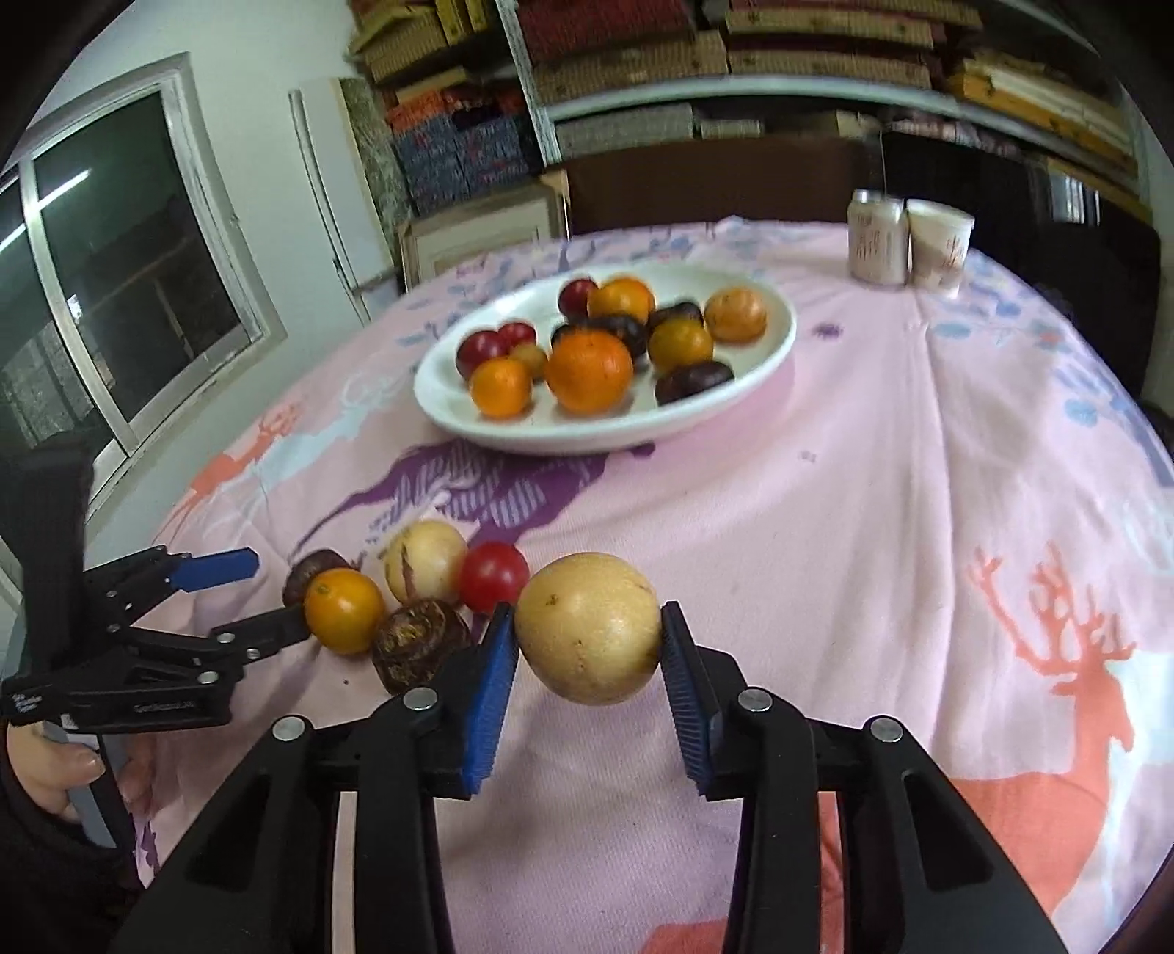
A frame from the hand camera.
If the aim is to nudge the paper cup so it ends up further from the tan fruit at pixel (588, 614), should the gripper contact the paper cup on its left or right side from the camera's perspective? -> left
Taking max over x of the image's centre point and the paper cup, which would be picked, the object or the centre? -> the object
